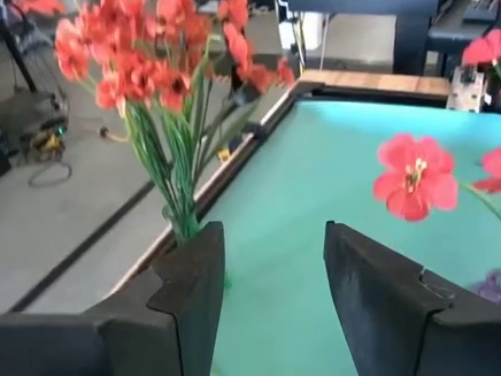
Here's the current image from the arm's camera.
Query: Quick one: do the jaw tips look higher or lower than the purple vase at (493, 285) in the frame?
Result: higher
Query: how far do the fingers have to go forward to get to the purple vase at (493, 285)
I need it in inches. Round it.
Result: approx. 5in
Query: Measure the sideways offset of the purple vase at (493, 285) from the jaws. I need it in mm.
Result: 171mm right
